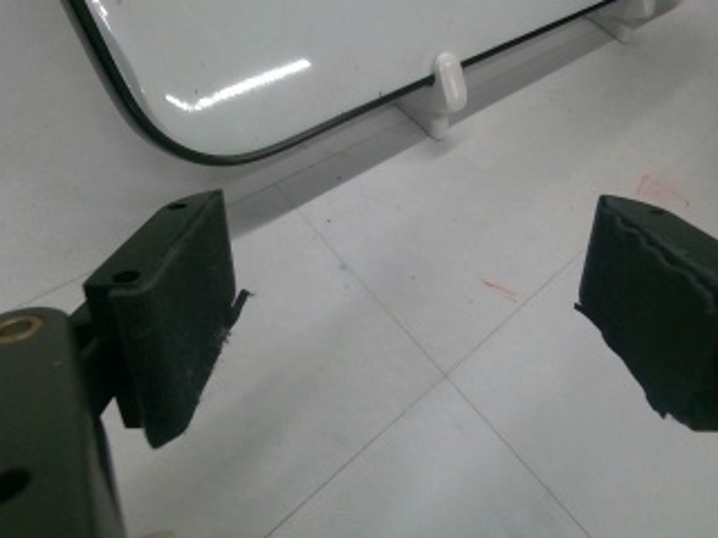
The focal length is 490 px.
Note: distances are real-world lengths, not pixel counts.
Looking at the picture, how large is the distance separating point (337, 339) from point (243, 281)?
0.119ft

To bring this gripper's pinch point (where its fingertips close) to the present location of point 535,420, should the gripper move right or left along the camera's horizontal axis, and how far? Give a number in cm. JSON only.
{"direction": "right", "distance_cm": 4.7}

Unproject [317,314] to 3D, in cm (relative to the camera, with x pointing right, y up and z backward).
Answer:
(-1.3, -1.5, -15.8)

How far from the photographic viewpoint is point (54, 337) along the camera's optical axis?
0.225 ft

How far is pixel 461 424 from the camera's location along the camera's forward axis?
14.7cm

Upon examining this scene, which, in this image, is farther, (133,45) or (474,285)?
(474,285)

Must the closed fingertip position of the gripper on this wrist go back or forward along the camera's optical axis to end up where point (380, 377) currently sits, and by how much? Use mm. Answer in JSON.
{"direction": "forward", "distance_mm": 43}

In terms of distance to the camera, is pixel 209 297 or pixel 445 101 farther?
pixel 445 101

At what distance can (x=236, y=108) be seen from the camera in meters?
0.148

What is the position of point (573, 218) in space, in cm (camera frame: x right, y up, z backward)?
(9.1, 2.2, -20.3)

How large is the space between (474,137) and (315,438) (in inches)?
5.89

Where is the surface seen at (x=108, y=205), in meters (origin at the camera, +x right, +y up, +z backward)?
(-0.083, 0.021, -0.166)

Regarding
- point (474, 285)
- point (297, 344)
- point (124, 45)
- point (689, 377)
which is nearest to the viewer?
point (689, 377)

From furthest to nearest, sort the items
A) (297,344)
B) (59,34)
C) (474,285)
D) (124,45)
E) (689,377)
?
(59,34) > (474,285) > (297,344) > (124,45) > (689,377)

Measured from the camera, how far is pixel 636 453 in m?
0.152

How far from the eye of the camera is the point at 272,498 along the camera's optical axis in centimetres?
12.8

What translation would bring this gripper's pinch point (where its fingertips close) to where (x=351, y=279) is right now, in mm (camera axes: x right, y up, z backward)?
(-12, -8, -60)

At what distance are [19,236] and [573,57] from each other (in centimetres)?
28.1

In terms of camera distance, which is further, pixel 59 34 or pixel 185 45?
pixel 59 34

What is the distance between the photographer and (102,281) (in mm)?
74

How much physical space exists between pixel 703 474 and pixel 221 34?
203 millimetres

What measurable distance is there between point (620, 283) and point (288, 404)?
94 mm

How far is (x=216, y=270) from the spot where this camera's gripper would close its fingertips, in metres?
0.039

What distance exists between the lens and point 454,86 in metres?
0.190

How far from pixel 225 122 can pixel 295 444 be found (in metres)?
0.096

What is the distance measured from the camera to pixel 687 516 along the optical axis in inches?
5.67

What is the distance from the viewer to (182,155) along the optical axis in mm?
143
